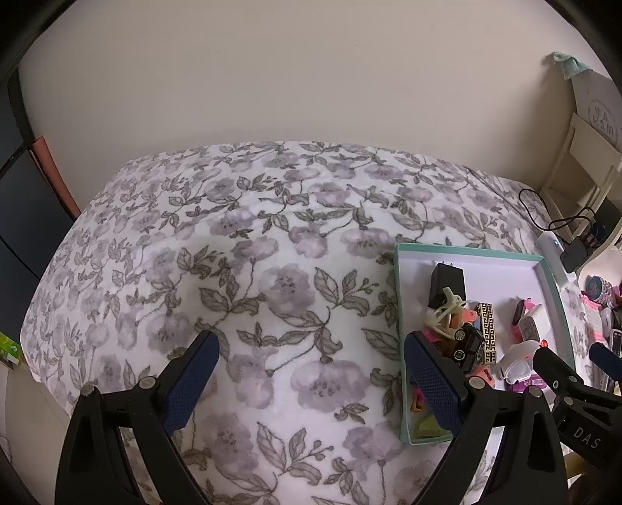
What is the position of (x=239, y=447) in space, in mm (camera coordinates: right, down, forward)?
(-71, 183, 184)

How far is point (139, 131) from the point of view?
0.519m

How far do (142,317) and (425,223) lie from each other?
1.418ft

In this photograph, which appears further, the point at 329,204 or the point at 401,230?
the point at 329,204

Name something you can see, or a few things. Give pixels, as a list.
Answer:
- tray (402, 295)

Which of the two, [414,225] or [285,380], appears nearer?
[285,380]

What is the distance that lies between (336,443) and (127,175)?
80.8 cm

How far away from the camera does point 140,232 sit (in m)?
0.370

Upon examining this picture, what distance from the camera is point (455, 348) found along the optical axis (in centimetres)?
18.6

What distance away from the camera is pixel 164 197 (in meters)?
0.426

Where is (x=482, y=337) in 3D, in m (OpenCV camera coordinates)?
(0.160, 0.065, 0.173)

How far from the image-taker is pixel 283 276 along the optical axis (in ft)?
0.985

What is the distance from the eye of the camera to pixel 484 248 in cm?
30.3

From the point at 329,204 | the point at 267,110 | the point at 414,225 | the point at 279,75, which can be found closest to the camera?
the point at 414,225

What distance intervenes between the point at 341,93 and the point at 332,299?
43.4 cm

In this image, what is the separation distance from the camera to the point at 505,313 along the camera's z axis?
0.242 m

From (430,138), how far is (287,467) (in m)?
0.642

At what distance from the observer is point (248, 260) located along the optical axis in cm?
31.6
